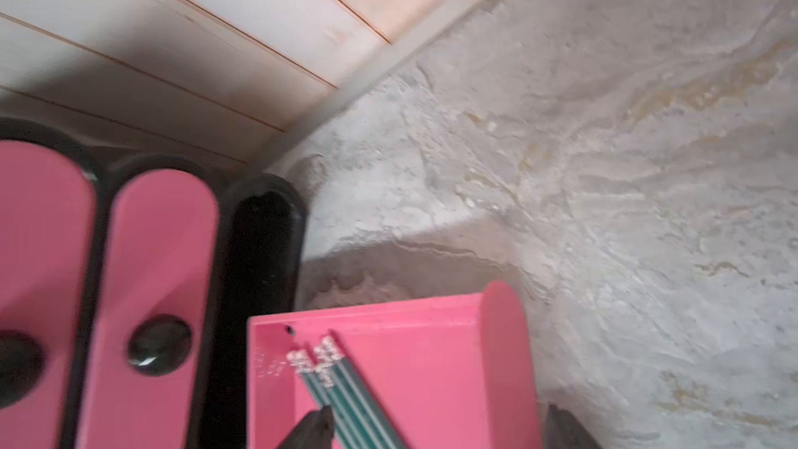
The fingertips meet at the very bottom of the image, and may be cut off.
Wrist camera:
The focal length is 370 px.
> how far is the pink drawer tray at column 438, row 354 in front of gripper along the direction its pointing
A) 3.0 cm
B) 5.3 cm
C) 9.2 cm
C)
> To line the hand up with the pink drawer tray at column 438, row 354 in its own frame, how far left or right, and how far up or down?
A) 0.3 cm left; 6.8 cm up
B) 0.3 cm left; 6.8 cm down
B)
